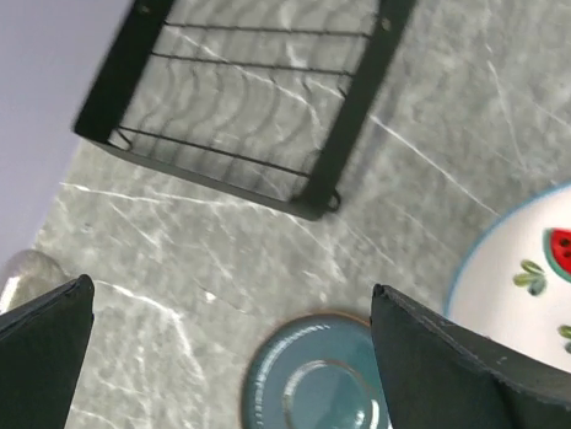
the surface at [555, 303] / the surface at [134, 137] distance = 42cm
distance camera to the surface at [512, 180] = 35cm
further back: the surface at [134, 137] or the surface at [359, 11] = The surface at [134, 137]
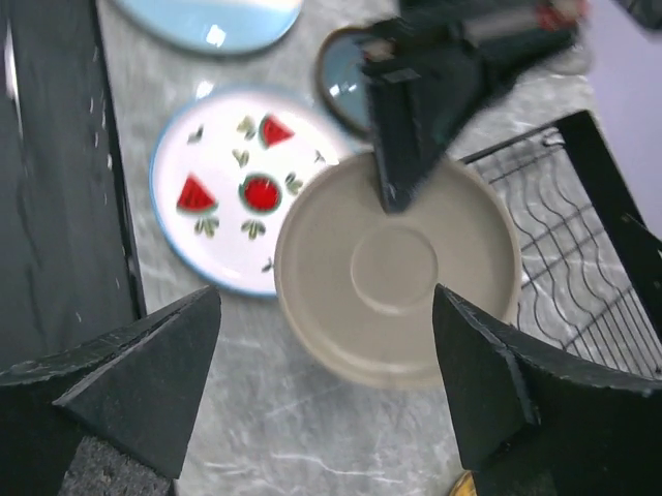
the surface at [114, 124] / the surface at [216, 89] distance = 10cm
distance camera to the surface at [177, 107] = 38cm
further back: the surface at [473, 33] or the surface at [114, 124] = The surface at [114, 124]
